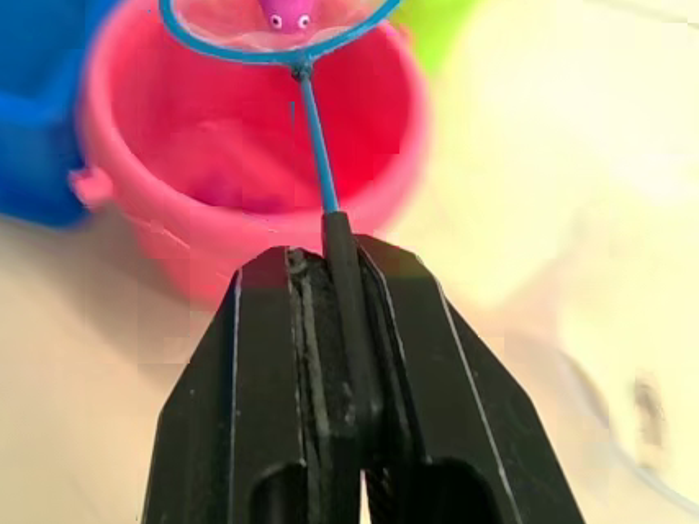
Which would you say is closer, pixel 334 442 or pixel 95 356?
pixel 334 442

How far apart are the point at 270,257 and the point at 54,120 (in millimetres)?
146

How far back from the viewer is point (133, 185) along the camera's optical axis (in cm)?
18.4

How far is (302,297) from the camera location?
2.91 inches

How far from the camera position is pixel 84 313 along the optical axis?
25.1 cm

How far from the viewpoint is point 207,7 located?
0.18m

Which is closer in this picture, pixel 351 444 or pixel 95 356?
pixel 351 444

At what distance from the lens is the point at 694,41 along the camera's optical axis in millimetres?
414

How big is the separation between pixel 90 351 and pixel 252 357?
207mm

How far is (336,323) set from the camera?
72 mm

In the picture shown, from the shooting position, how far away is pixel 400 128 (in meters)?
0.22

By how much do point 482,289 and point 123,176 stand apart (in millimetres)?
171

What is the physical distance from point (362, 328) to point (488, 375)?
14 mm

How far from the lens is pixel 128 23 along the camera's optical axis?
0.20 metres

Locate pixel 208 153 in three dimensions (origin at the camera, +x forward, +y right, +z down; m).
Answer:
(0.268, -0.060, -0.046)

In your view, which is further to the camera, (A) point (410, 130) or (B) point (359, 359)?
(A) point (410, 130)

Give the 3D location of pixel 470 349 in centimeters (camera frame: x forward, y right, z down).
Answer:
(6.7, 1.2, 0.9)
